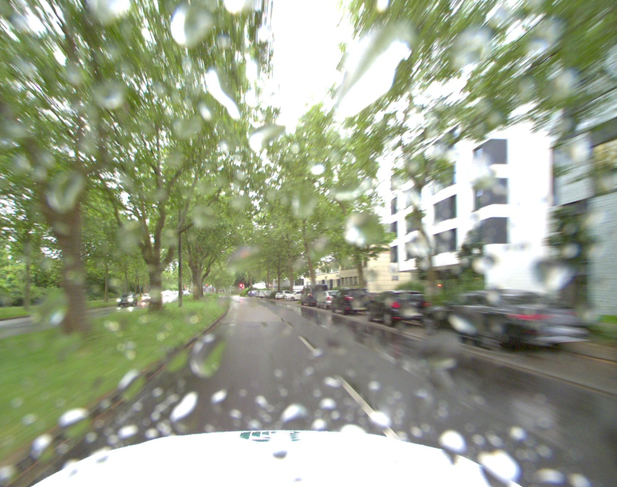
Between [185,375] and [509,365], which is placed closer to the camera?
[185,375]

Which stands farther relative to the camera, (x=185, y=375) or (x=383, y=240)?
(x=383, y=240)

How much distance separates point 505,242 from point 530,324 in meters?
24.8

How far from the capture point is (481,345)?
9880mm

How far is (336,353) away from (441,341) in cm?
346

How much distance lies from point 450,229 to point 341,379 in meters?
33.1

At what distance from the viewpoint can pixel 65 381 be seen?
4.80 meters

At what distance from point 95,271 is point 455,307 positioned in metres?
62.0

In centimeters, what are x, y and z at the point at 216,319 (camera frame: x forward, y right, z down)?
(1844, -486, 388)

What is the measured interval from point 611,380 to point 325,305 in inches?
900

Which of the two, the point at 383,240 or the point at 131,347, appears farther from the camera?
the point at 383,240

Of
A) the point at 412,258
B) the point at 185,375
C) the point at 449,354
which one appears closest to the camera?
the point at 185,375

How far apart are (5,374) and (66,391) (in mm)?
1262

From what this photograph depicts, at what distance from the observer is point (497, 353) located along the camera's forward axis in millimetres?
8650

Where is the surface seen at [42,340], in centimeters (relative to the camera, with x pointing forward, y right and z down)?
(946, -760, 269)

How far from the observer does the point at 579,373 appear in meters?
6.71

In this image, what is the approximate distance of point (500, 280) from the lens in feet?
99.7

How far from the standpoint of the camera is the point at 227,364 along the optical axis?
24.4 feet

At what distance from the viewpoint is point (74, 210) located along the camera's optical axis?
931 centimetres

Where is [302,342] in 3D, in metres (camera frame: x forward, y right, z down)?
(10.65, -0.23, 2.90)

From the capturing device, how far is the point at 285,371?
688cm

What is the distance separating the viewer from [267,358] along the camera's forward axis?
823cm

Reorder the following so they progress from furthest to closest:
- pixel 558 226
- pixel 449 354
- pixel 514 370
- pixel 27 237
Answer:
pixel 27 237 → pixel 558 226 → pixel 449 354 → pixel 514 370
